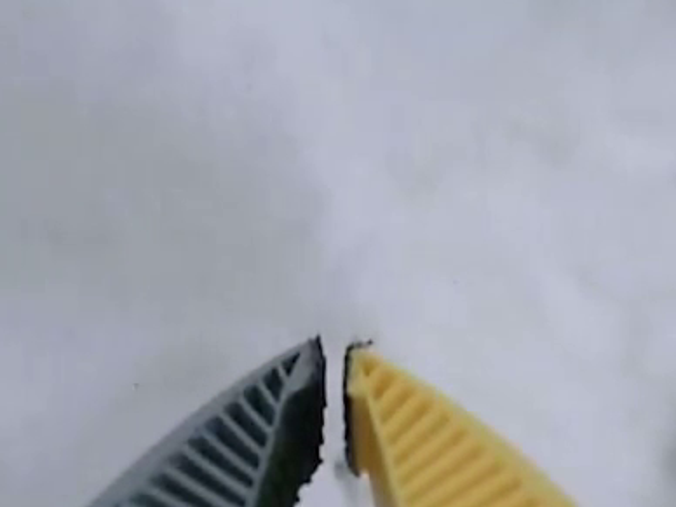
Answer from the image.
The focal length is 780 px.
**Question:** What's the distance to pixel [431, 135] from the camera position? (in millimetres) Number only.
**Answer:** 146

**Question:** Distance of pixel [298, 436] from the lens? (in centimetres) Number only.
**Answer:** 11.6

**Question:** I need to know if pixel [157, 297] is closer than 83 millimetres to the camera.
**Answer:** No

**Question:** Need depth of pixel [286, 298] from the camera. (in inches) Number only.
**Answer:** 6.0

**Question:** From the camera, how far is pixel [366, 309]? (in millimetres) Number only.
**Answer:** 150

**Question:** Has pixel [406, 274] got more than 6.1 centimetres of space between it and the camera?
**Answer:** Yes

